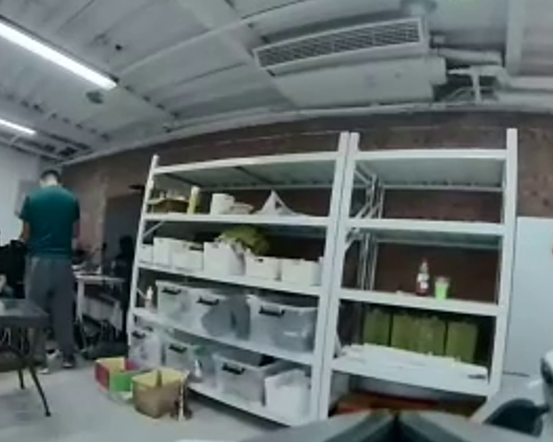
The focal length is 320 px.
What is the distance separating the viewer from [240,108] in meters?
3.786

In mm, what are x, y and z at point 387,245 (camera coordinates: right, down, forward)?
(829, 177, 2289)

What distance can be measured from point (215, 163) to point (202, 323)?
1234 mm

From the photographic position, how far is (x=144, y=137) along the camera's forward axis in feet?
14.790

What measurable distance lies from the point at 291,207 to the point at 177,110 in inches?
89.99

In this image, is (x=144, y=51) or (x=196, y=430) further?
(x=144, y=51)

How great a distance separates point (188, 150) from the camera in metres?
3.948

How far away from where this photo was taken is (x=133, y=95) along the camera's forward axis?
382.7 centimetres

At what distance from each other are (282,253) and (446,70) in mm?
1941

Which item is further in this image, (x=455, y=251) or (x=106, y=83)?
(x=106, y=83)

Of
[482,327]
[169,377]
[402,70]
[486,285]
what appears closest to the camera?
[482,327]

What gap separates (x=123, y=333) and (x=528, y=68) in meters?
4.822

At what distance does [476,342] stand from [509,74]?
190.1 cm

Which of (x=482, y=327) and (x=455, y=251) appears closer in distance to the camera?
(x=482, y=327)

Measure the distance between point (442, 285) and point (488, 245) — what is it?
60.7cm

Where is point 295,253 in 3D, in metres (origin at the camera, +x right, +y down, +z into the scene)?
(0.153, 0.273, 2.704)

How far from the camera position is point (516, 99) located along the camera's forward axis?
5.695ft

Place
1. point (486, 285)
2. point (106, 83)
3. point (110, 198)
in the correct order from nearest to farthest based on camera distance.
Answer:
1. point (486, 285)
2. point (106, 83)
3. point (110, 198)

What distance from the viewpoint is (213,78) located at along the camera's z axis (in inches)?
130.07

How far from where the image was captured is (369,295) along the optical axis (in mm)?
1705

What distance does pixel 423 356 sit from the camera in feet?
5.165

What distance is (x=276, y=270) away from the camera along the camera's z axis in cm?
209.3

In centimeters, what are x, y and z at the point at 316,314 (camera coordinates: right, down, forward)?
(22.6, 57.0, 188.6)
